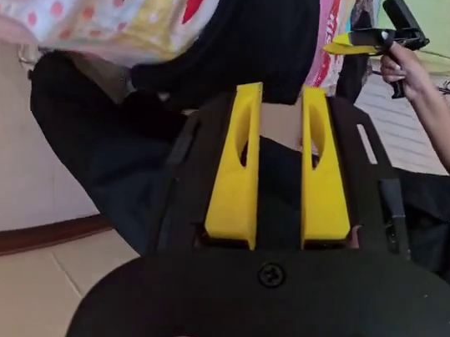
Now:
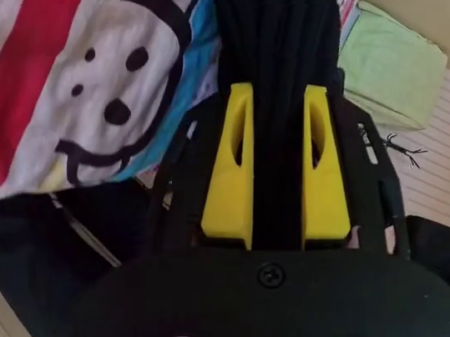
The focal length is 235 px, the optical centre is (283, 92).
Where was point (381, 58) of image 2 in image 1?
[419, 7]
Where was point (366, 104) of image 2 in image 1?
[416, 56]
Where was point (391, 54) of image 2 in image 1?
[427, 1]
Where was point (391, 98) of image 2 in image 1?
[438, 43]
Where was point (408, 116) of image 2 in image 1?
out of view
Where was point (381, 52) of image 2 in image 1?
[418, 1]
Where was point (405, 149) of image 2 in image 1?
out of view
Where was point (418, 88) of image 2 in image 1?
out of view
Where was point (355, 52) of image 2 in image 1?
hidden
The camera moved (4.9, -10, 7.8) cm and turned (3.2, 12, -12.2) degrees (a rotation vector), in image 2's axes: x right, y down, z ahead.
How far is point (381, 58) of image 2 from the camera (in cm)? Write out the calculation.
Same point in image 1: (419, 7)
Lens distortion: too large to triangulate
Estimated depth ≈ 168.1 cm
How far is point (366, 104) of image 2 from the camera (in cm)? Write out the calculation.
Same point in image 1: (416, 56)
Lens distortion: too large to triangulate
Estimated depth ≈ 171.3 cm
